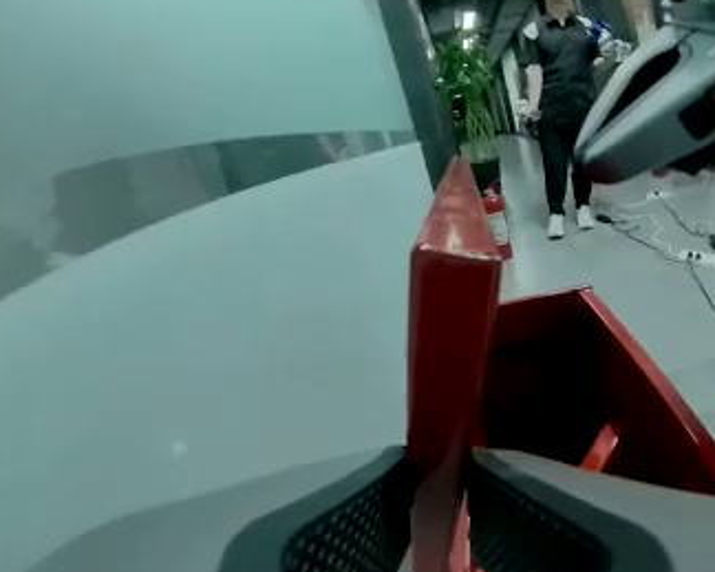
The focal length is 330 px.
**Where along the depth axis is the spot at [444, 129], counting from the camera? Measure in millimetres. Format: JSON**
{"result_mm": 1276}

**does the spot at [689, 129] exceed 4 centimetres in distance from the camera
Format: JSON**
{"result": true}

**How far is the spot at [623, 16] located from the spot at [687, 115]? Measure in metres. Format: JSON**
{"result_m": 5.569}

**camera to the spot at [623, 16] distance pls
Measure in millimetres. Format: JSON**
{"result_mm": 2778}

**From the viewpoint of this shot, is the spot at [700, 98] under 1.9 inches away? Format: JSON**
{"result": false}

